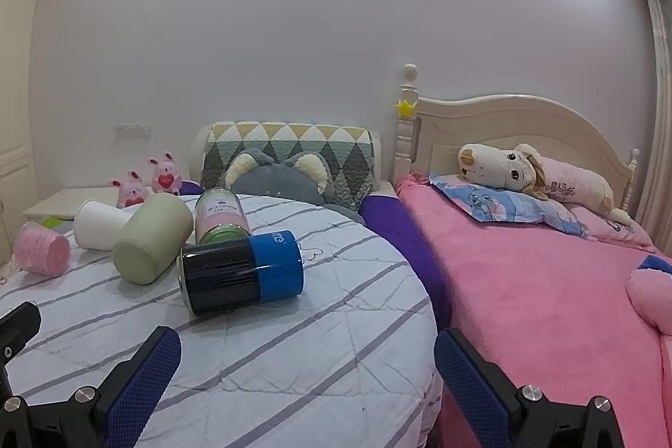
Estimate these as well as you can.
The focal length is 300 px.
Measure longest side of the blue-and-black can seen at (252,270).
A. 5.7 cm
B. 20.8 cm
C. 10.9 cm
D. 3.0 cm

C. 10.9 cm

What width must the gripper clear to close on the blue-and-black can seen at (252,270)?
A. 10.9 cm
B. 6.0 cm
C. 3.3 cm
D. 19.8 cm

B. 6.0 cm

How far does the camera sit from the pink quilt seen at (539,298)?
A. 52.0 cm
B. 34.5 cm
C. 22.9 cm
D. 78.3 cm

A. 52.0 cm

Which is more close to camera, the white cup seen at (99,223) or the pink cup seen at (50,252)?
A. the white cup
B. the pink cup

B. the pink cup

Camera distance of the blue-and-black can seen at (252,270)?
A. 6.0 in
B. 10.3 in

B. 10.3 in

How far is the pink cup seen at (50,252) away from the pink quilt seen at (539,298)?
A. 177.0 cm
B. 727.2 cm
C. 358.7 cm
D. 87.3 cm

D. 87.3 cm

